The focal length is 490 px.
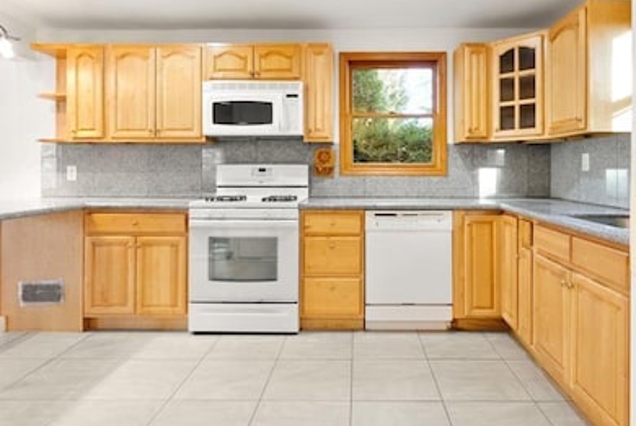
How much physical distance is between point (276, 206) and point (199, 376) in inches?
46.5

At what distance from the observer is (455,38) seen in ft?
12.7

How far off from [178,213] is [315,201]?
0.98 meters

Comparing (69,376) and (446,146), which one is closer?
(69,376)

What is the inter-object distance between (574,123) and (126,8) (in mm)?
3162

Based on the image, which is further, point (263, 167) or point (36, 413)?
point (263, 167)

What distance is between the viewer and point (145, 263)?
364 centimetres

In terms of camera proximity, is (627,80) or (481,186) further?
(481,186)

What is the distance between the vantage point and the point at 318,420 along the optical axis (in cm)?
234

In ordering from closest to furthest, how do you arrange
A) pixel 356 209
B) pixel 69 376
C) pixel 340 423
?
1. pixel 340 423
2. pixel 69 376
3. pixel 356 209

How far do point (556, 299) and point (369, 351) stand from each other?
1.23 m

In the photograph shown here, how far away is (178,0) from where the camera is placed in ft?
11.1

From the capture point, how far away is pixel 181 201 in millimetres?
3760

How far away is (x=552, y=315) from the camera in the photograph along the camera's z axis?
250 centimetres

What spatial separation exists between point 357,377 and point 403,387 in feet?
0.88

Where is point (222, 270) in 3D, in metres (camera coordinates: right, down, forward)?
(-0.66, 0.39, 3.55)

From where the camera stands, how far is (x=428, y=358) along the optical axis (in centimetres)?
305

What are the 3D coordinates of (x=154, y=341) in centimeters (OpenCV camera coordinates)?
(-109, 85, 348)

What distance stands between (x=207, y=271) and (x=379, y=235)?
1230 mm

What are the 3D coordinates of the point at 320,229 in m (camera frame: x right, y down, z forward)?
(0.03, 0.11, 3.52)

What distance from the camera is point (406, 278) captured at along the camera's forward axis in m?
3.49

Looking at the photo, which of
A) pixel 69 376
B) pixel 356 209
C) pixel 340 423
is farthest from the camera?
pixel 356 209

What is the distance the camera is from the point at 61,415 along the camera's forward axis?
2462mm
